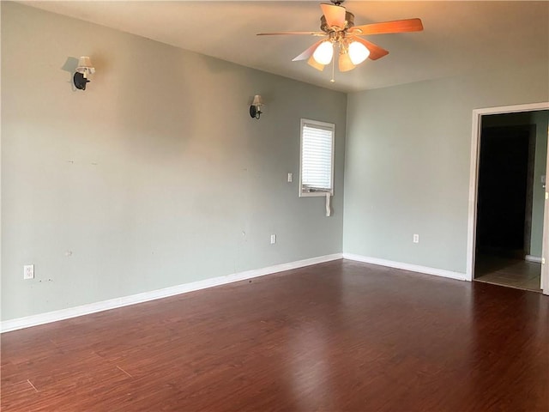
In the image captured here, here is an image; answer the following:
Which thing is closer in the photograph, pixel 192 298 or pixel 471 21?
pixel 471 21

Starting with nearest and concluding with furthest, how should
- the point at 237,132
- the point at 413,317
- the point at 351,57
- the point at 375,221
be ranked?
the point at 351,57 → the point at 413,317 → the point at 237,132 → the point at 375,221

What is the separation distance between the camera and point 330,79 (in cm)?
512

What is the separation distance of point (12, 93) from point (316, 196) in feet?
12.4

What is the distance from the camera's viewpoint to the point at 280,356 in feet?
8.93

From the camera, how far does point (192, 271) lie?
427 centimetres

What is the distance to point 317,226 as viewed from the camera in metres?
5.68

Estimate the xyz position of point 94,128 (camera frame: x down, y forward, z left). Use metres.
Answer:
(-0.69, 3.46, 1.60)

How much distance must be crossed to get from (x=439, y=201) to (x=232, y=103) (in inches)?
115

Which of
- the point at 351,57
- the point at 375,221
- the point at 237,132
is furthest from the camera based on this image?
the point at 375,221

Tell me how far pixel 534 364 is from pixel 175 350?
8.14 ft

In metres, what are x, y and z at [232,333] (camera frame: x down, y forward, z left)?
(1.02, 3.13, 0.34)

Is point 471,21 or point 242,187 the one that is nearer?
point 471,21

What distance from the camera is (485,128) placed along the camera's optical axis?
6742mm

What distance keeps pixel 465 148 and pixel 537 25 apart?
5.75 ft

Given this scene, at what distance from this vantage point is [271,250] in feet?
16.6

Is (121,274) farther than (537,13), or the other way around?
(121,274)

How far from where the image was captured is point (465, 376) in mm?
2467

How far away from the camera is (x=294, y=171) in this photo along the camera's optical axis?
17.3 ft

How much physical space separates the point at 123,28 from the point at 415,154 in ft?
12.5

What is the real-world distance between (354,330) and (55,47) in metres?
3.39

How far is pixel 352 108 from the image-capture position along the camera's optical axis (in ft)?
19.5

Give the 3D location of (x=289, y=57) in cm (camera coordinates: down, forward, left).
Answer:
(-159, 416, -16)
